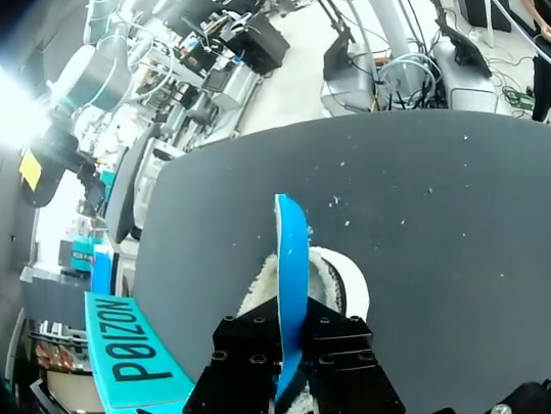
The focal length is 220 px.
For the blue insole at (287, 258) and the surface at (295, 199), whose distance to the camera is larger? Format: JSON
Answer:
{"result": "surface at (295, 199)"}
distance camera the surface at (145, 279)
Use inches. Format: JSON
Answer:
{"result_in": 17.2}
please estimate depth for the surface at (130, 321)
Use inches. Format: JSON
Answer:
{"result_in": 13.9}
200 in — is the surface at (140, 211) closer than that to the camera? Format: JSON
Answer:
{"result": true}
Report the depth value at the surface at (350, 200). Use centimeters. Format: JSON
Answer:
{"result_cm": 18.4}
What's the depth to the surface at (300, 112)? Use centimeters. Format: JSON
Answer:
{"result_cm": 135.6}
